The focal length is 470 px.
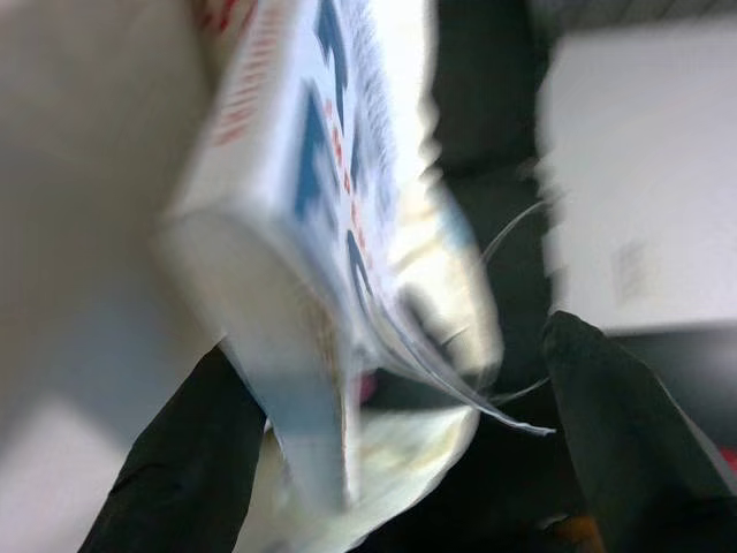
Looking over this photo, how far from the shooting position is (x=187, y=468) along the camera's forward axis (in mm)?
66

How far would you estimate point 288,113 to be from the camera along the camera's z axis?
0.067 metres

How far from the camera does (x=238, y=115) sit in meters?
0.066

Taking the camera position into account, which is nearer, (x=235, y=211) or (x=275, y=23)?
(x=235, y=211)

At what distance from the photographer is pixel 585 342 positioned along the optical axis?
0.294 feet

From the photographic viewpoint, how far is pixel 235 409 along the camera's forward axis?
74 mm

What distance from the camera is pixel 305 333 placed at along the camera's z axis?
6.7 centimetres

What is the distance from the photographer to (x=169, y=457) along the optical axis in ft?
0.217

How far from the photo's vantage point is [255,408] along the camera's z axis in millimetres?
79

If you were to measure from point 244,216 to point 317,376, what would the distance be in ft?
0.096

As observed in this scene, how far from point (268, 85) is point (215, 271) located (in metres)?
0.028

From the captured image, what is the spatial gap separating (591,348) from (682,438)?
24 millimetres

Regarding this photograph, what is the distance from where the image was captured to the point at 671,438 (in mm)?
66

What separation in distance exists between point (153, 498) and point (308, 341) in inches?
1.15

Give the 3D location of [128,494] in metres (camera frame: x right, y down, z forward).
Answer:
(-0.033, 0.030, 0.064)

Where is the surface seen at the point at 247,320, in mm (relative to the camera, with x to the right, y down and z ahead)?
(-17, 6, 64)

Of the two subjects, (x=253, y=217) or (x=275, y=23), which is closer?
(x=253, y=217)

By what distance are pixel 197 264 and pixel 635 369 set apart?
7.1cm

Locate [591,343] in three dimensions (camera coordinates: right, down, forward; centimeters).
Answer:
(4.2, 1.3, 8.8)
